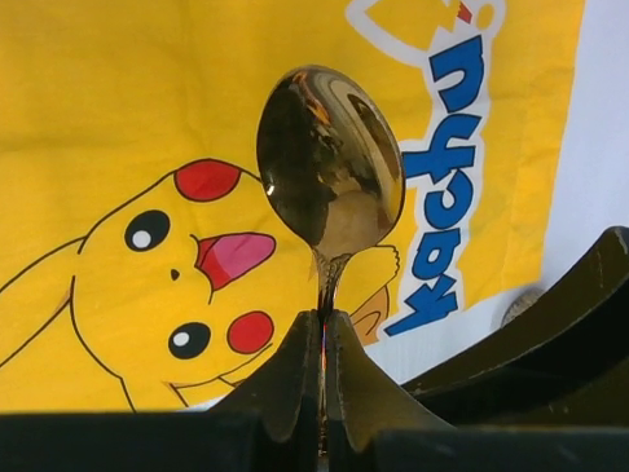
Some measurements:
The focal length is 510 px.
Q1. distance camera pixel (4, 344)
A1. 28.8cm

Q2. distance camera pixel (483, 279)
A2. 44.7cm

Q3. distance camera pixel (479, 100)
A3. 36.4cm

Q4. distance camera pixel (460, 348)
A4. 47.4cm

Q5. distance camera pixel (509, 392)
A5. 14.3cm

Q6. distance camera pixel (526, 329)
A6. 14.3cm

